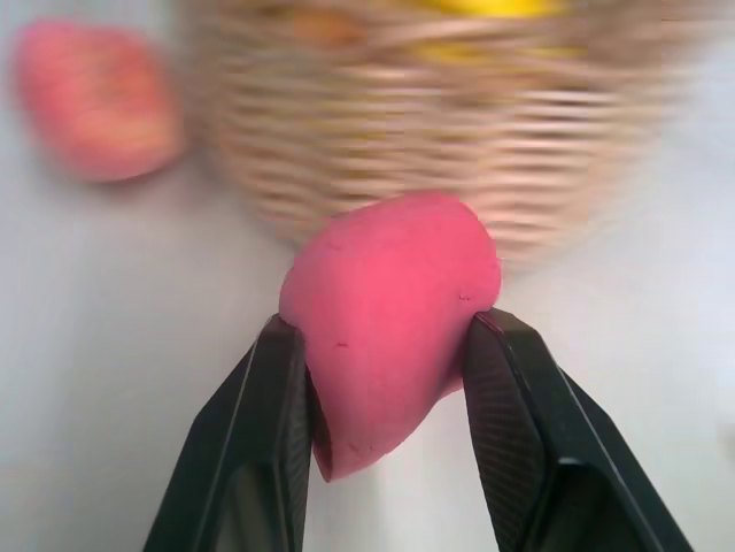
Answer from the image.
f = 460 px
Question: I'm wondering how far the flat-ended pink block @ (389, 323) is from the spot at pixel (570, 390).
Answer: About 1.1 inches

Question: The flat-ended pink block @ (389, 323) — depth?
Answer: About 3.0 inches

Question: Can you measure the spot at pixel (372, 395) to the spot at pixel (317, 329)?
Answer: About 0.6 inches

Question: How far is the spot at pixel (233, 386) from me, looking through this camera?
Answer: About 2.6 inches

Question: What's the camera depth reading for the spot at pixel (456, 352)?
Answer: About 3.4 inches

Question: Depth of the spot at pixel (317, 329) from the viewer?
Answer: About 2.9 inches

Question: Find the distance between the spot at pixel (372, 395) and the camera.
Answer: About 3.0 inches

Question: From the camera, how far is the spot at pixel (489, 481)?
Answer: About 2.9 inches

